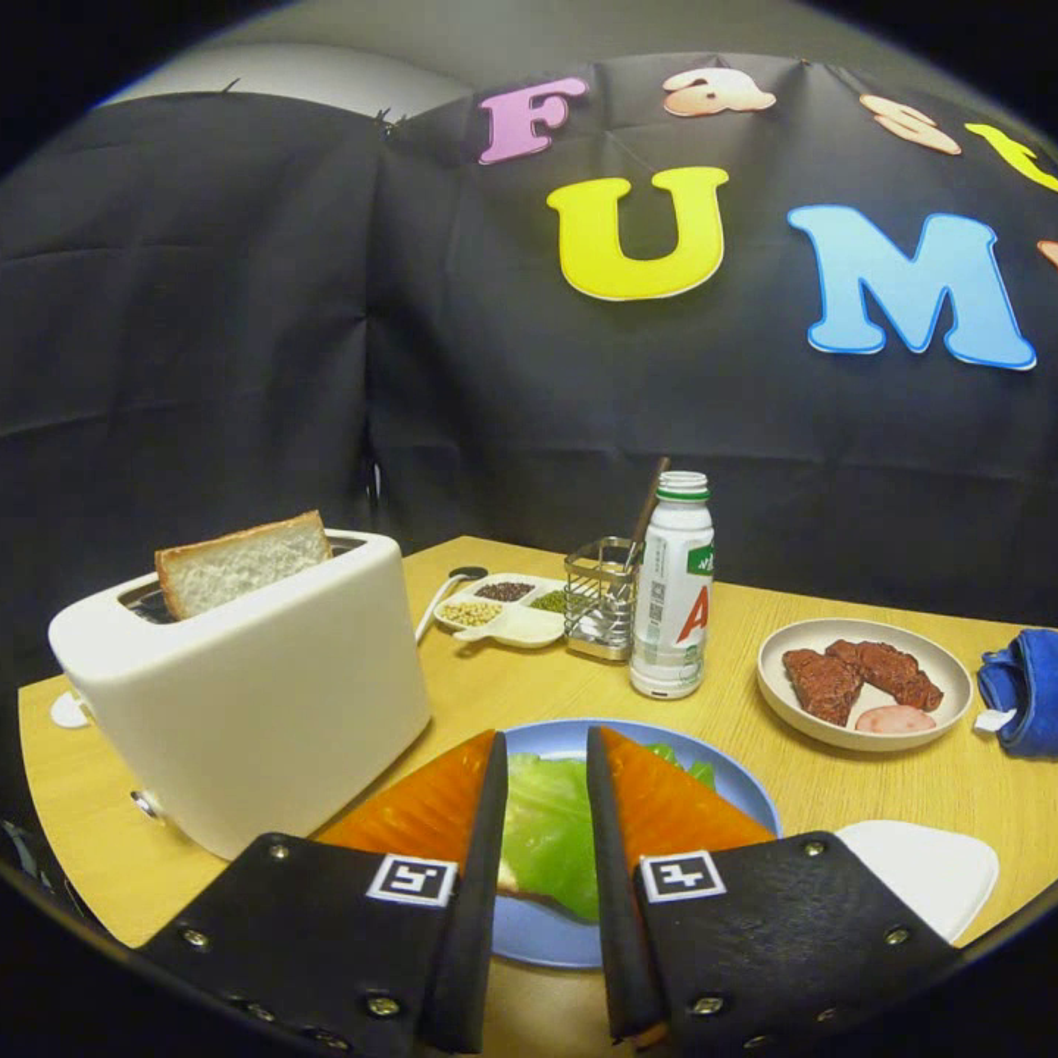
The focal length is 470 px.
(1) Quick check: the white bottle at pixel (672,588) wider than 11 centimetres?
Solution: no
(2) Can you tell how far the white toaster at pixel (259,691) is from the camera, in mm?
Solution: 174 millimetres
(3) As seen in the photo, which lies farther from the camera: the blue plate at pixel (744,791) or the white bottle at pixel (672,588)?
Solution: the white bottle
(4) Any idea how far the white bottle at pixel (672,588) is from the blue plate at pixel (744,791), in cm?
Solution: 17.2 centimetres
